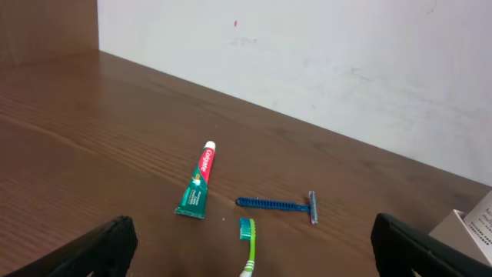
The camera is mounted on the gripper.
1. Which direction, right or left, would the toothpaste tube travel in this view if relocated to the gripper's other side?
right
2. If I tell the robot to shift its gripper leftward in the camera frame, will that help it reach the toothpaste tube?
yes
